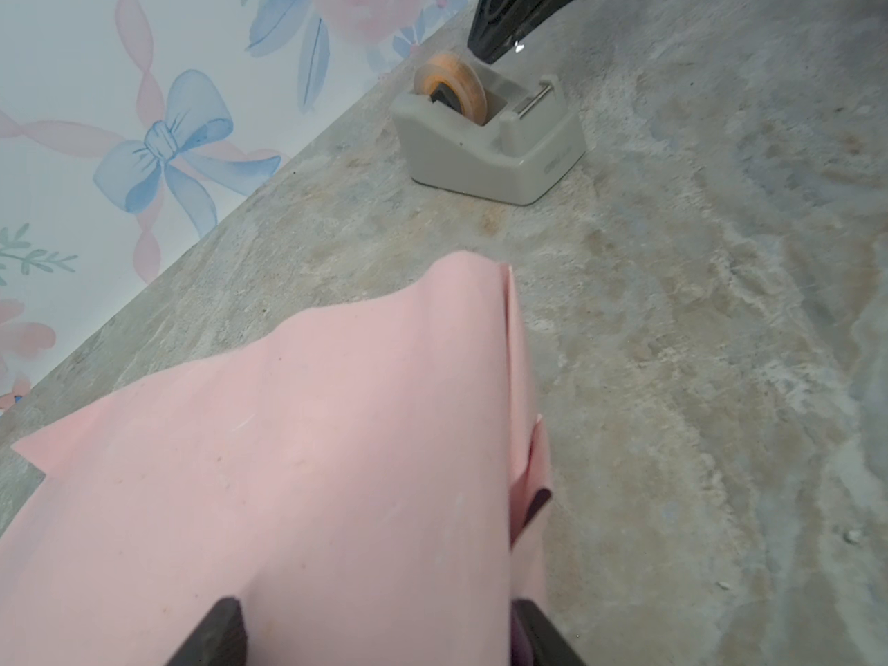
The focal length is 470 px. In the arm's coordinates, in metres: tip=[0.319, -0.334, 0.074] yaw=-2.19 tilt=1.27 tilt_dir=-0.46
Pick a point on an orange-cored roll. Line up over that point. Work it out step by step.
Orange-cored roll: at (467, 86)
Going straight down, the gripper lands at: (382, 615)
Error right in the image ~ 0.048 m
Error up in the image ~ 0.257 m
Image right, in the arm's axes = (cos(yaw), sin(yaw)) = (cos(-2.19), sin(-2.19)) = (-0.580, -0.814)
Image up, in the arm's axes = (-sin(yaw), cos(yaw)) = (0.814, -0.580)
Move = error right * image right + error up * image up = 0.048 * (-0.580, -0.814) + 0.257 * (0.814, -0.580) = (0.181, -0.188) m
New position = tip + move = (0.319, -0.334) + (0.181, -0.188) = (0.500, -0.522) m
Distance to move = sqrt(0.181**2 + (-0.188)**2) = 0.261 m
Lined up before moving (within 0.02 m)? 0.261 >= 0.02, so no
